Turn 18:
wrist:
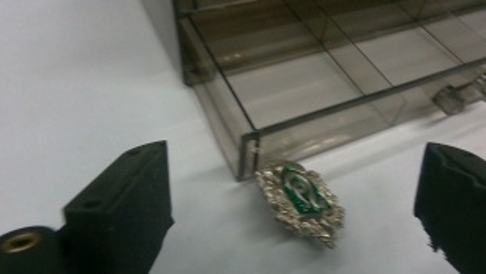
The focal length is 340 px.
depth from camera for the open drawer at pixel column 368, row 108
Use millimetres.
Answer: Seen from the camera, the open drawer at pixel column 368, row 108 lies at a depth of 136 millimeters.
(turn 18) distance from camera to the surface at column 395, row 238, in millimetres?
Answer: The surface at column 395, row 238 appears at a camera distance of 125 millimeters.
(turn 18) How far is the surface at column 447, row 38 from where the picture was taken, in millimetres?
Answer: The surface at column 447, row 38 has a depth from the camera of 205 millimeters.
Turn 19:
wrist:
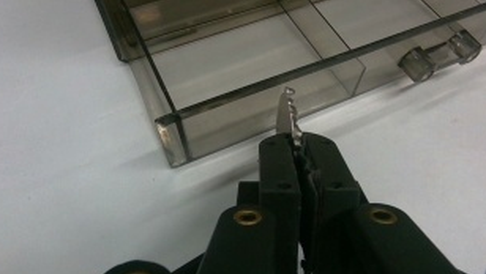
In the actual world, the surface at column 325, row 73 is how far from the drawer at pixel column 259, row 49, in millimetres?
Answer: The straight-line distance between the surface at column 325, row 73 and the drawer at pixel column 259, row 49 is 51 millimeters.
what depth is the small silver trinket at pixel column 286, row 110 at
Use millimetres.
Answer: The camera is separated from the small silver trinket at pixel column 286, row 110 by 109 millimeters.
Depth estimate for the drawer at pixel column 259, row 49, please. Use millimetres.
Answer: The scene depth at the drawer at pixel column 259, row 49 is 160 millimeters.
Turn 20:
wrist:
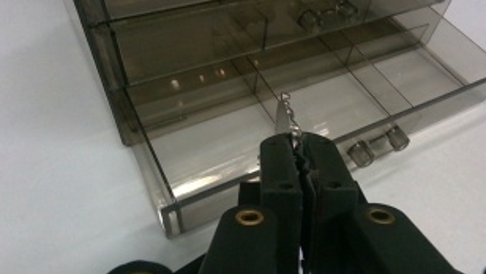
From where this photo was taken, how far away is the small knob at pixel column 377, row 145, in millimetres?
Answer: The camera is separated from the small knob at pixel column 377, row 145 by 175 millimeters.
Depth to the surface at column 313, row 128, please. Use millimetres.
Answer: The distance from the camera to the surface at column 313, row 128 is 203 millimeters.
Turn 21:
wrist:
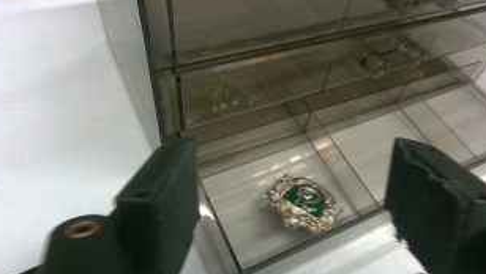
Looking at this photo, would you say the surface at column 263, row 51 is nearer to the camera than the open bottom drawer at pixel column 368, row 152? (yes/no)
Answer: Yes
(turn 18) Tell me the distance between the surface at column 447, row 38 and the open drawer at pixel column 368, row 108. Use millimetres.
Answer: The open drawer at pixel column 368, row 108 lies at a distance from the surface at column 447, row 38 of about 113 millimeters.
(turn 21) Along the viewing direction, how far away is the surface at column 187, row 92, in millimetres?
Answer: The distance from the camera to the surface at column 187, row 92 is 131 millimeters.
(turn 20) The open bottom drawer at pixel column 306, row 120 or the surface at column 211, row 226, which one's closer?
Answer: The surface at column 211, row 226 and the open bottom drawer at pixel column 306, row 120 differ in depth, and the closer of them is the surface at column 211, row 226.
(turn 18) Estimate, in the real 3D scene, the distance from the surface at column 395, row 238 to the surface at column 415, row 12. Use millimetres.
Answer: The Euclidean distance from the surface at column 395, row 238 to the surface at column 415, row 12 measures 149 millimeters.
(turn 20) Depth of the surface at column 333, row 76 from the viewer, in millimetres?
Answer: From where the picture was taken, the surface at column 333, row 76 is about 231 millimeters away.
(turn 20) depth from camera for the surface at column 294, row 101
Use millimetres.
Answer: The estimated depth of the surface at column 294, row 101 from the camera is 215 millimeters.
